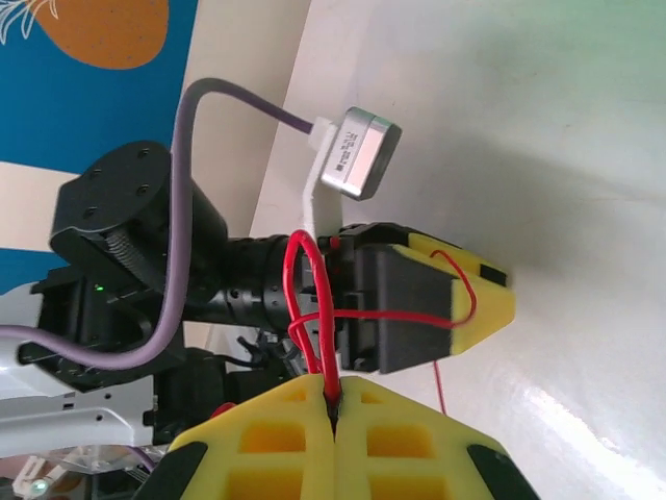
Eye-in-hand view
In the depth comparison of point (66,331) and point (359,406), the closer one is point (359,406).
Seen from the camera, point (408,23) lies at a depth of 348 millimeters.
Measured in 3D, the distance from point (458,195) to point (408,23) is 172 millimeters.
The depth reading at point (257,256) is 232 millimeters.
